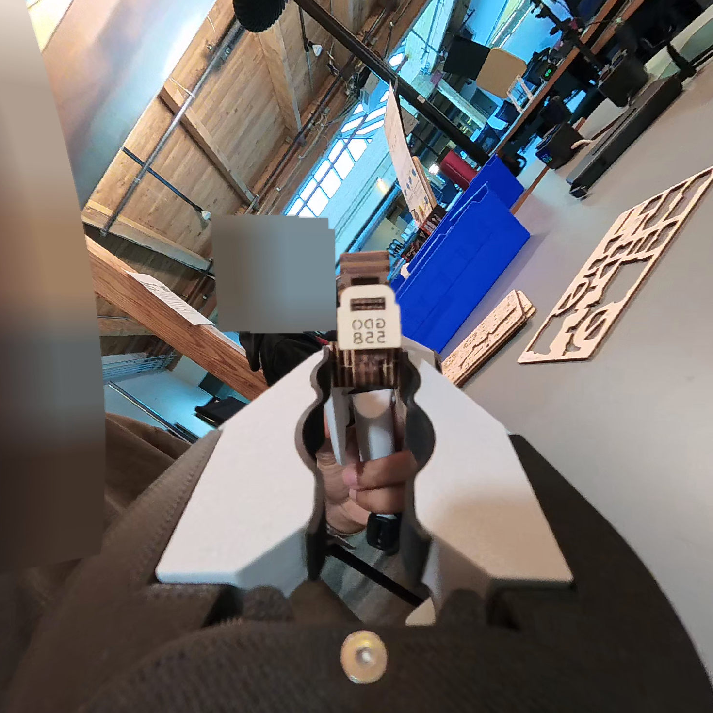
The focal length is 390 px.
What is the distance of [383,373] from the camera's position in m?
0.136

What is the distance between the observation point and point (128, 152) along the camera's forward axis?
12.121 feet

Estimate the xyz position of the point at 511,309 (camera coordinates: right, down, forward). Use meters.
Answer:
(0.165, -0.047, 0.413)

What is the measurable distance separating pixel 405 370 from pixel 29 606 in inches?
9.11

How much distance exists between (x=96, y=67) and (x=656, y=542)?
117.43 inches

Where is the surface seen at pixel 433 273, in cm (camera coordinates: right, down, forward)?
(11.5, -11.9, 58.5)

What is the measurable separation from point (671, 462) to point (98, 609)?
0.633ft

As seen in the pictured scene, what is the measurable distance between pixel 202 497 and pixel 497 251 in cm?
59.9

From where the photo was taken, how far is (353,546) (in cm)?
168.2

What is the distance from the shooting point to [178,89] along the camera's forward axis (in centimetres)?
356.8

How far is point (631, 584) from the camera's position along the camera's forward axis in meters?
0.058

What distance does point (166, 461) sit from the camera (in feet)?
1.096

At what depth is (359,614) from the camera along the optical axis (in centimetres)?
167.4

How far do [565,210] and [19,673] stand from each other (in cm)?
64.4

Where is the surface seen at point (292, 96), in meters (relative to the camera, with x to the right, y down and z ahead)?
(-0.771, -3.145, 5.108)

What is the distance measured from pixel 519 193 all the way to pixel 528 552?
0.978m

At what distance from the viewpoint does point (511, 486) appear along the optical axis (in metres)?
0.076

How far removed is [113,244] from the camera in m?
4.304
